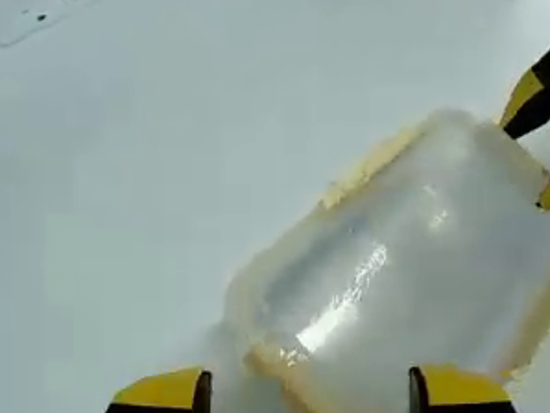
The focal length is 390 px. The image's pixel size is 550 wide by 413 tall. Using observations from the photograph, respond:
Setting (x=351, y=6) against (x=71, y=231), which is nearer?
(x=71, y=231)

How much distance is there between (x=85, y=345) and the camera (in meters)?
0.18

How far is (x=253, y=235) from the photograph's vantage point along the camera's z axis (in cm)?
23.0

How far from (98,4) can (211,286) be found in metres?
0.32

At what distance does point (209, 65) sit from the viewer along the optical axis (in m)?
0.30

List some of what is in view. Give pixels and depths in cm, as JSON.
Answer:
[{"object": "round white table", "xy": [26, 148], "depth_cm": 24.4}]

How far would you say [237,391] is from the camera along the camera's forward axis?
0.18 m

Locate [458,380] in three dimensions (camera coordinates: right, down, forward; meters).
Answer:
(0.047, 0.047, 0.088)

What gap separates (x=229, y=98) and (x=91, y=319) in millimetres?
182

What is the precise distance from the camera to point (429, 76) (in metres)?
0.33

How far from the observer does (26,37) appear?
12.14 inches

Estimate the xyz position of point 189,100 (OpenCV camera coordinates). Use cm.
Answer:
(-6.5, -7.8, 28.0)

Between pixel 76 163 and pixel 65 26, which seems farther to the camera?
pixel 65 26

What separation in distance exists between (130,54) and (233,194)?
16.7 centimetres

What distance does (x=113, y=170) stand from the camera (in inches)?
9.55

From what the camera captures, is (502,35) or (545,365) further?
(502,35)

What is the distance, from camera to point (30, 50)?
298 millimetres

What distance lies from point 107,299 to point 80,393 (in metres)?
0.06
